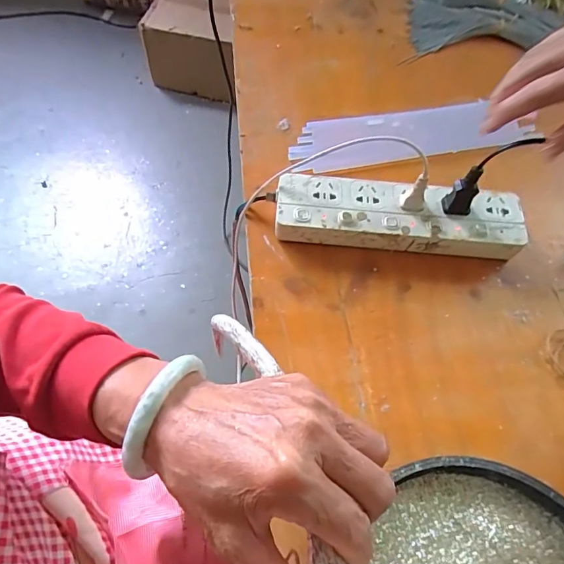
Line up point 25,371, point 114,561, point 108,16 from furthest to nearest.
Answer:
point 108,16
point 114,561
point 25,371

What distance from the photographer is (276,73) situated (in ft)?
2.009

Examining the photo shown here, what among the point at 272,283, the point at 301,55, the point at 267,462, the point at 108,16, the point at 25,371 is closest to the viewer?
the point at 267,462

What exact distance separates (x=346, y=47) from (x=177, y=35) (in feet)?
3.057

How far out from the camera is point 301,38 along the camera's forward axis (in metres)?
0.664

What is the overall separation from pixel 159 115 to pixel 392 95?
103.7 centimetres

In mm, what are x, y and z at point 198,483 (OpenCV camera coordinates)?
(-38, 91, 198)

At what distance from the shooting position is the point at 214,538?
0.647ft

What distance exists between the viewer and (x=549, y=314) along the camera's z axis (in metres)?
0.462

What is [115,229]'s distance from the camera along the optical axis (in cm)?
119.1

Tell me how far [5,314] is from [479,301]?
0.418m

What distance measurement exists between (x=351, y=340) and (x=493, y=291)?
162mm

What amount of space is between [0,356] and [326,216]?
31.5 cm

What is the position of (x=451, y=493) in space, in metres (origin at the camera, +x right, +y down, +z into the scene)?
(0.136, 0.171, 0.366)

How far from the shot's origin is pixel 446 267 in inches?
19.04

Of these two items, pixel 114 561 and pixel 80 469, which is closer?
pixel 114 561

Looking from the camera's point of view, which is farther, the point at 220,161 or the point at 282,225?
the point at 220,161

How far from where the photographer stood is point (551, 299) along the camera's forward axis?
47.3cm

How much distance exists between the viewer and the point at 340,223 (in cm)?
45.8

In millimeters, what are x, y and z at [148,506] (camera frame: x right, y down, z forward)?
(-121, 205, 398)

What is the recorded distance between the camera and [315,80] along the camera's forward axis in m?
0.620

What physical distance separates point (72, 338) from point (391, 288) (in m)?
0.314

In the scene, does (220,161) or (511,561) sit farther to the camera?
(220,161)
